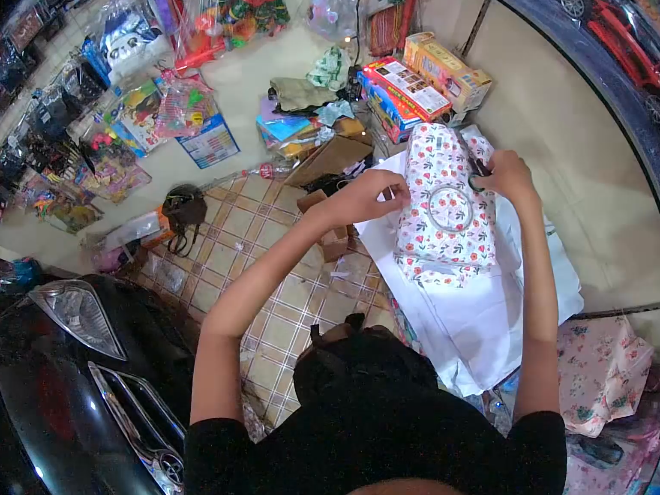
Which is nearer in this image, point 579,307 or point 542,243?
point 542,243

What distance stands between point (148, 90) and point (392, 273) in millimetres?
1045

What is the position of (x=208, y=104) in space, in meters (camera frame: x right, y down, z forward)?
(-0.513, -0.591, 0.893)

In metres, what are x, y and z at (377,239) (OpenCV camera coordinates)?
(0.093, -0.016, 0.517)

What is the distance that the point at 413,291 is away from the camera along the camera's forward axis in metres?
0.472

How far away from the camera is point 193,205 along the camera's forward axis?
1492 mm

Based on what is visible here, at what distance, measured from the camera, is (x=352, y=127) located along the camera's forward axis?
1.081 meters

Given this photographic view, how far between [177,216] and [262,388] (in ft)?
3.714

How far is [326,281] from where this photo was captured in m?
1.432

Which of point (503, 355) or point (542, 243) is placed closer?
point (542, 243)

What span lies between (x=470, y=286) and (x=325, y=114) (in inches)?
35.15

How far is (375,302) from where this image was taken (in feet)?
4.687

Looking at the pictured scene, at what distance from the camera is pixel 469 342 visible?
0.414m

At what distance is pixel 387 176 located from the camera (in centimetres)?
34.8

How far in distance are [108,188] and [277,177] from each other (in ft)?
3.418

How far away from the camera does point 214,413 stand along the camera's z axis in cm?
21.5

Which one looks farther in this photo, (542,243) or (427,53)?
(427,53)

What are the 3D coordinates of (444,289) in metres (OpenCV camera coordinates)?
(0.209, 0.078, 0.449)

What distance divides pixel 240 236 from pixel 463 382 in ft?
4.610

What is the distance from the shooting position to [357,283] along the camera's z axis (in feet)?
4.750

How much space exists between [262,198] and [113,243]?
3.490 feet
